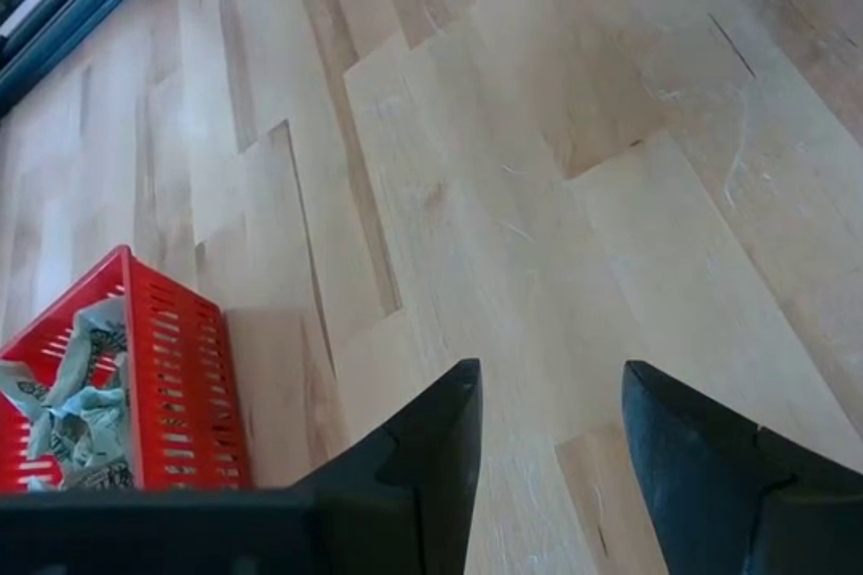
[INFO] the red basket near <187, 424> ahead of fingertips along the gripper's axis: 0.090 metres
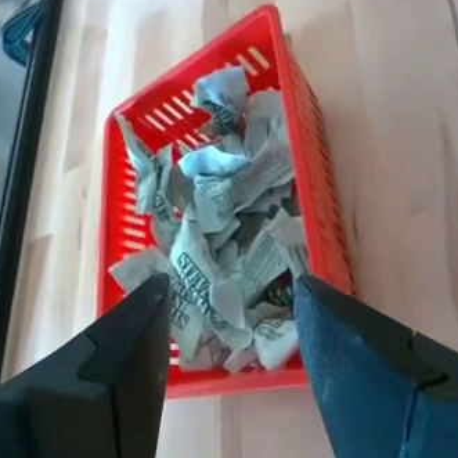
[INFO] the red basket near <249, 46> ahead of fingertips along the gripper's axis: 0.121 metres
